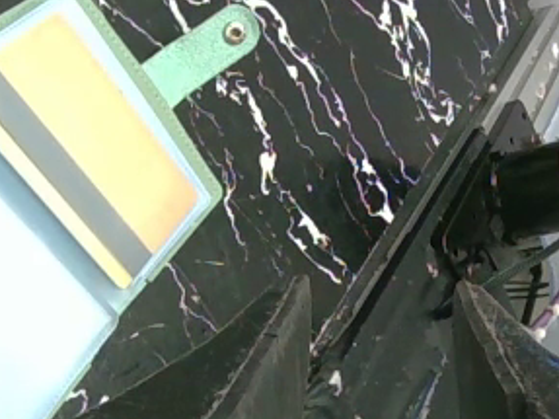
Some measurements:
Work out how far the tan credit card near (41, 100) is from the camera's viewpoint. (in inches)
Its depth is about 9.9 inches.
